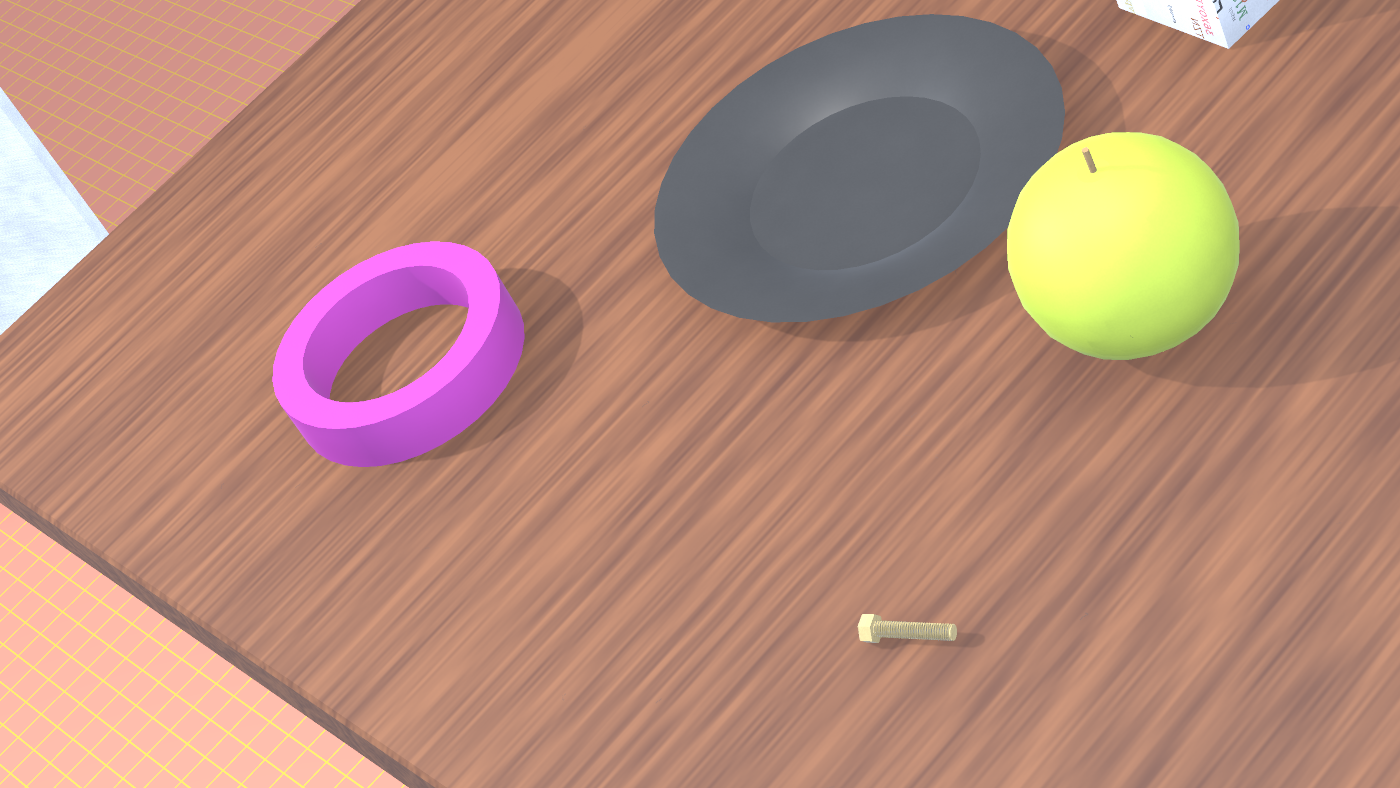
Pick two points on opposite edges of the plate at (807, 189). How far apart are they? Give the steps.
Physical size ≈ 17.4 cm
Edge pixels: (659, 254), (1059, 82)
Apparent size = √((1059 − 659)² + (254 − 82)²) = 435 px
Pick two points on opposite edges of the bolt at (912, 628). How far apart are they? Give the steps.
Physical size ≈ 3.5 cm
Edge pixels: (858, 628), (956, 628)
Apparent size = 956 − 858 = 98 px
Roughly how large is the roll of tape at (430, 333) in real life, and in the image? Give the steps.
Physical size ≈ 10.2 cm
Edge pixels: (295, 423), (503, 285)
Apparent size = √((503 − 295)² + (423 − 285)²) = 250 px
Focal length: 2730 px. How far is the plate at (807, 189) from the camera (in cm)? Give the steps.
Distance from the camera = focal length × physical size / apparent size = 2730 × 17.4 / 435 = 109.2 cm
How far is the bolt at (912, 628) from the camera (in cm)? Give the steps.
Distance from the camera = focal length × physical size / apparent size = 2730 × 3.5 / 98 = 97.5 cm
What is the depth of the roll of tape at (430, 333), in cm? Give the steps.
Distance from the camera = focal length × physical size / apparent size = 2730 × 10.2 / 250 = 111.4 cm
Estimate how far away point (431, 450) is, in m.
1.10
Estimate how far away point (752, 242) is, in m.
1.10
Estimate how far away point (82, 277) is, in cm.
128.0
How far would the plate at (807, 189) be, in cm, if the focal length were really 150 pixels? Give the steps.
Distance from the camera = focal length × physical size / apparent size = 150 × 17.4 / 435 = 6.0 cm
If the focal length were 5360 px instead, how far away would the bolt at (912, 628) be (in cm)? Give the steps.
Distance from the camera = focal length × physical size / apparent size = 5360 × 3.5 / 98 = 191.4 cm
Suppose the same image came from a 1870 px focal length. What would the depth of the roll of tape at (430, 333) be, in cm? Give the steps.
Distance from the camera = focal length × physical size / apparent size = 1870 × 10.2 / 250 = 76.3 cm
